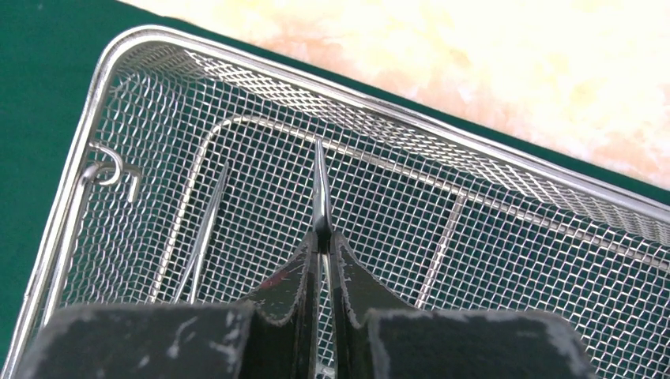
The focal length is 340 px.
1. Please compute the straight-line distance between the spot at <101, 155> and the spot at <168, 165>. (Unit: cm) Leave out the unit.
5
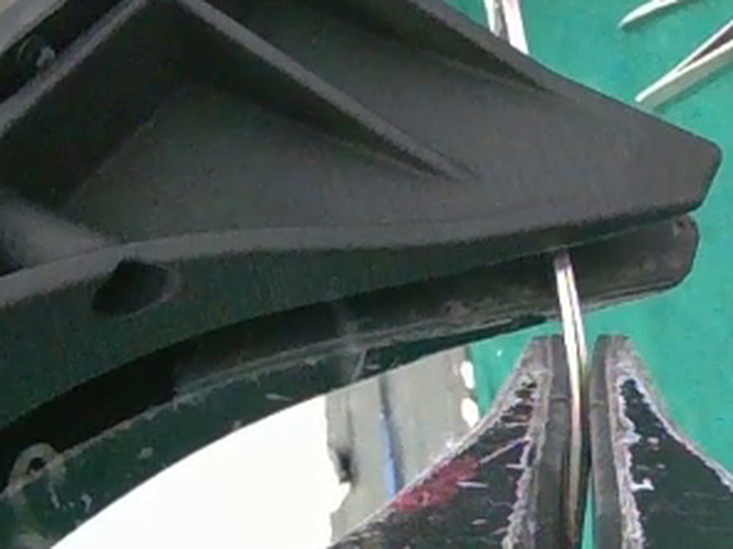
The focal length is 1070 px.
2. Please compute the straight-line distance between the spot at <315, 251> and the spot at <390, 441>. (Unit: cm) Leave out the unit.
38
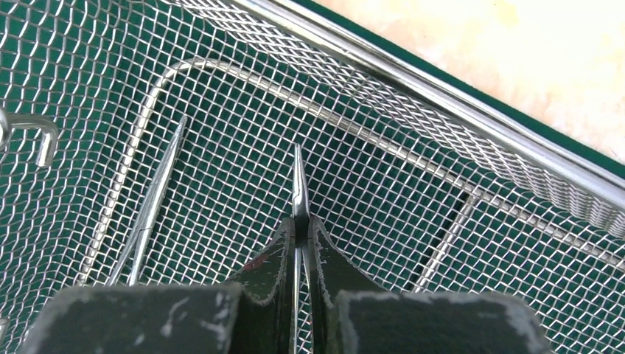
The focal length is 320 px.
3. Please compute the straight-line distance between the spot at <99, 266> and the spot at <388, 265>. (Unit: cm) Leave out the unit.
15
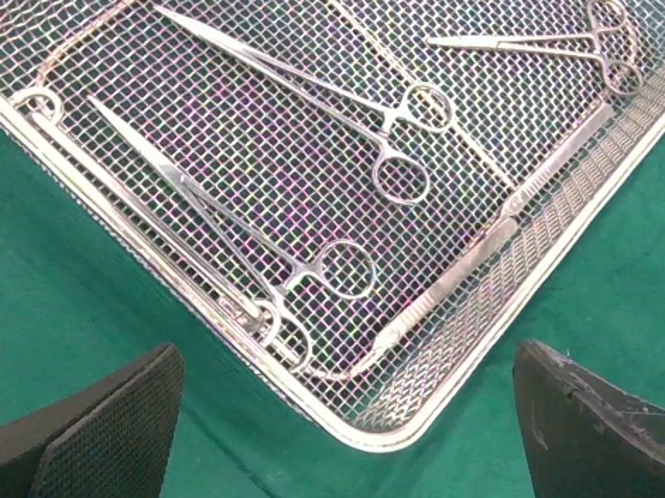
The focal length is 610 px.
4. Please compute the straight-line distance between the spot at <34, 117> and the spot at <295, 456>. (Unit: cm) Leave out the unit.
18
